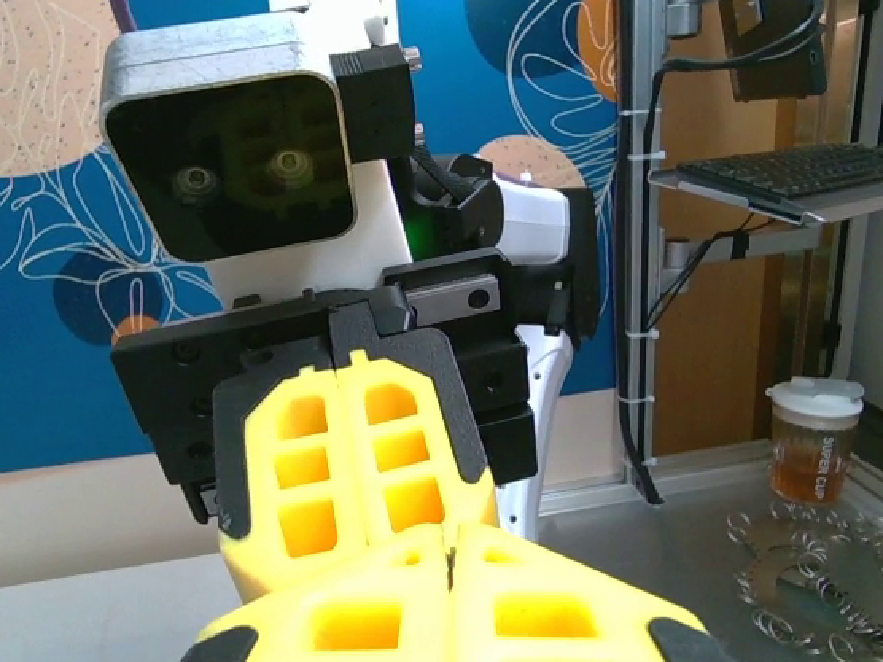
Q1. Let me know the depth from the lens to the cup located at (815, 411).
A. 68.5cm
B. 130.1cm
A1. A

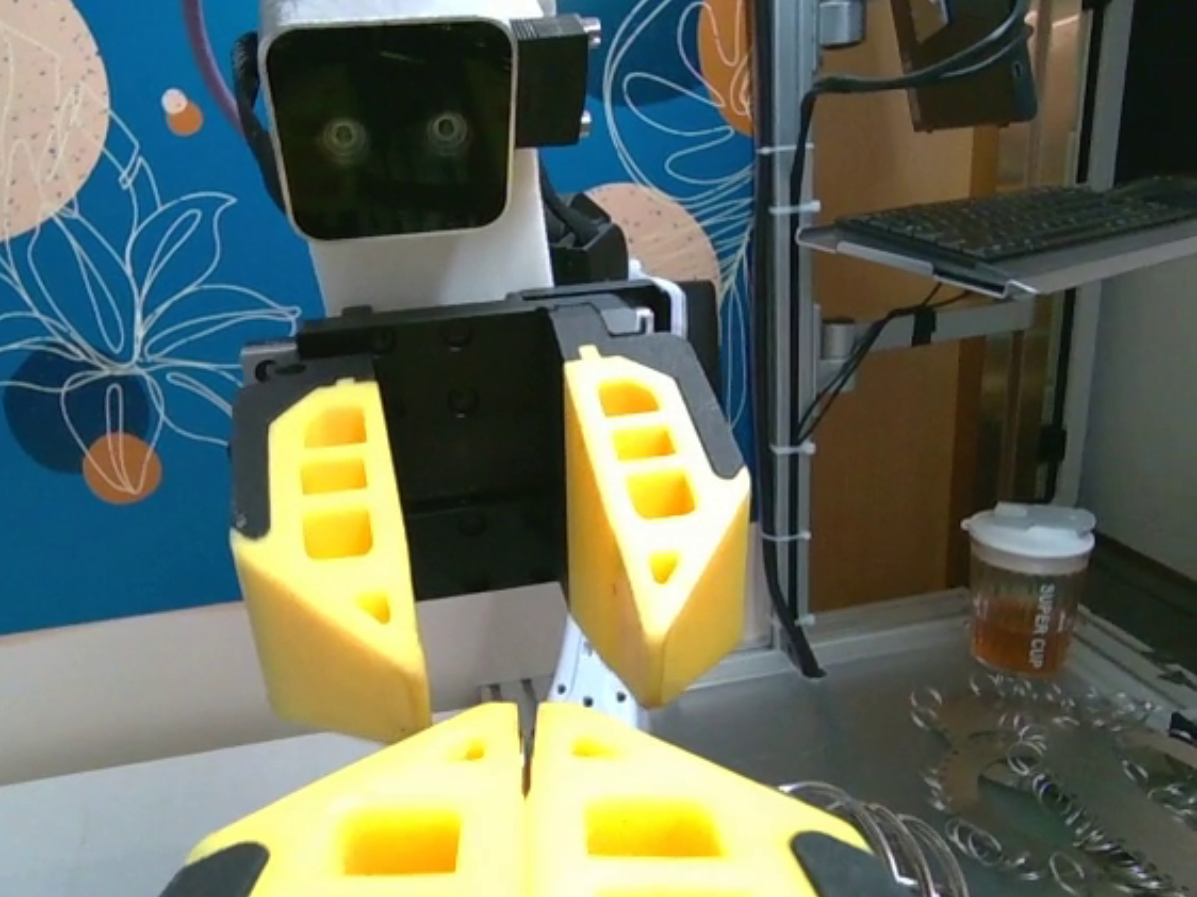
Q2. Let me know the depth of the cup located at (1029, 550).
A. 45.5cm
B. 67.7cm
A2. B

